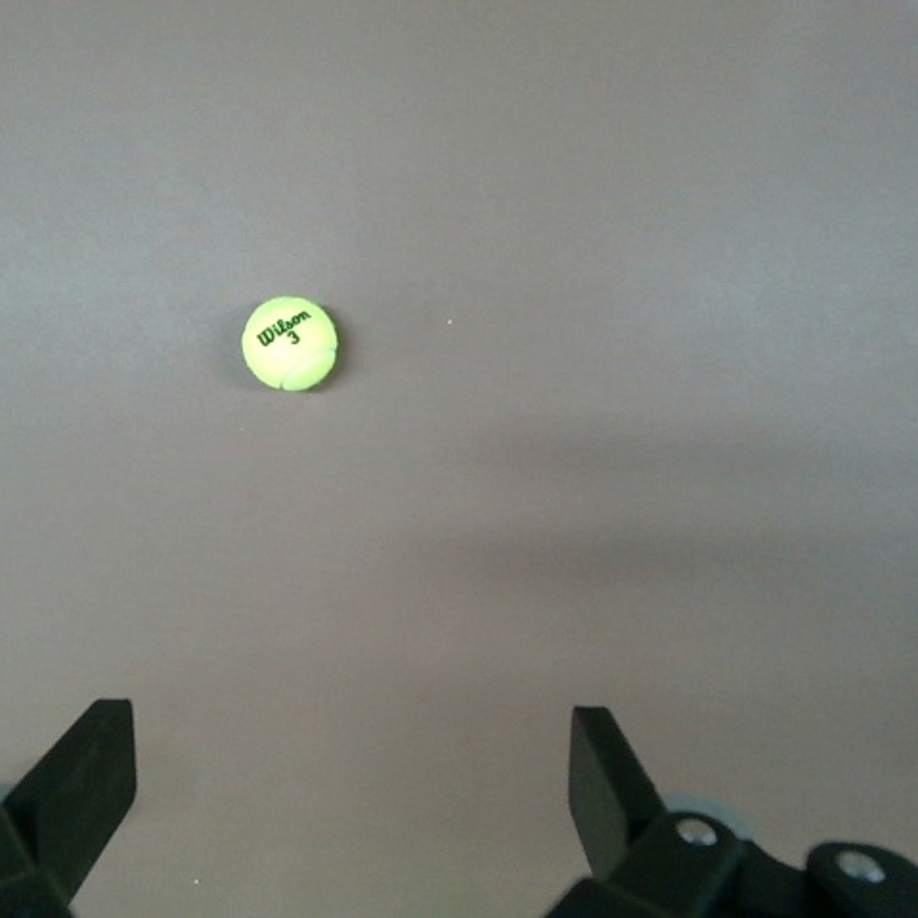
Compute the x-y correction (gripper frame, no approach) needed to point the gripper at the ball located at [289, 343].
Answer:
2.7 inches left, 4.6 inches up
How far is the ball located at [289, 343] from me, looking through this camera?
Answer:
Approximately 20.7 inches
